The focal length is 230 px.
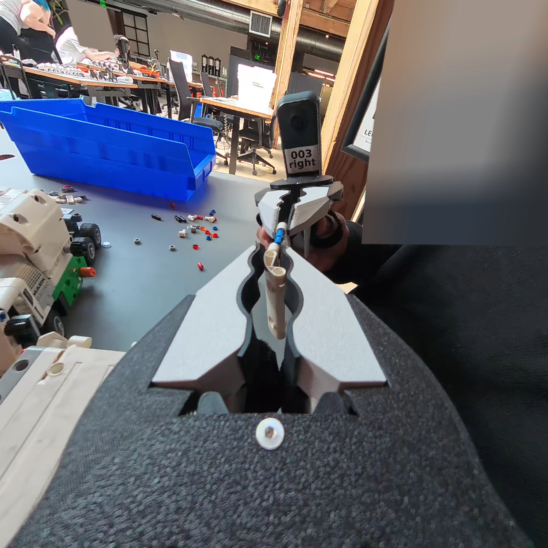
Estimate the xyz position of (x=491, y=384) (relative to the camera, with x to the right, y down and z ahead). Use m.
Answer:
(0.174, 0.088, 0.184)

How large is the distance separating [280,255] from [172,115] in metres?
5.911

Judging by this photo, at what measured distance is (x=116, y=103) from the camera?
314.0 cm

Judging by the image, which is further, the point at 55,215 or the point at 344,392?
the point at 55,215

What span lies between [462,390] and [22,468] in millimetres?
289

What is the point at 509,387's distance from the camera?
0.174 metres

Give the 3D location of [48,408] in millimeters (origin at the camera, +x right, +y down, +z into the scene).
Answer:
(-102, 61, 104)

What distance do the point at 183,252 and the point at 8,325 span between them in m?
0.200

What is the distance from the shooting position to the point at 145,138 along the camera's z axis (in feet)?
1.187

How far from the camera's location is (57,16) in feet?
9.526

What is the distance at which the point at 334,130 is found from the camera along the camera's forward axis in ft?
2.300

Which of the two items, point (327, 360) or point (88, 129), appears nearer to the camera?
point (327, 360)

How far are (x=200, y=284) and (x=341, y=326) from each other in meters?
0.220

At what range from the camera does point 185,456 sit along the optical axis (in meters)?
0.046

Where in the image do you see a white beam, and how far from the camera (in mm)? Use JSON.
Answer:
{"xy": [275, 299], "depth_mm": 133}

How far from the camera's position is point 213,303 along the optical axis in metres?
0.092

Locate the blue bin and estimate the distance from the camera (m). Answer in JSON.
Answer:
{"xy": [112, 151], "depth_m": 0.377}

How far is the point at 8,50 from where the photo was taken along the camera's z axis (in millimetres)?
2279

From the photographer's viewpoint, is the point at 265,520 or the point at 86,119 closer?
the point at 265,520

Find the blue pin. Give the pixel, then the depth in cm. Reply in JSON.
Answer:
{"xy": [278, 235], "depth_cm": 15.3}
